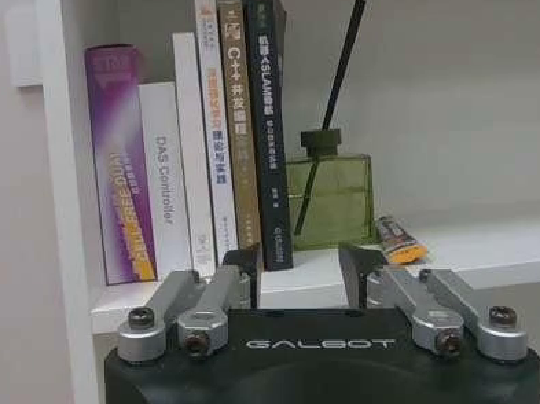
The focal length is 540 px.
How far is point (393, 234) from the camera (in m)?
0.53
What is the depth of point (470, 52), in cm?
67.8
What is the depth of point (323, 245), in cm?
53.6
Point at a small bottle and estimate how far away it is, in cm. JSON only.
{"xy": [342, 198], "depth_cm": 53.6}
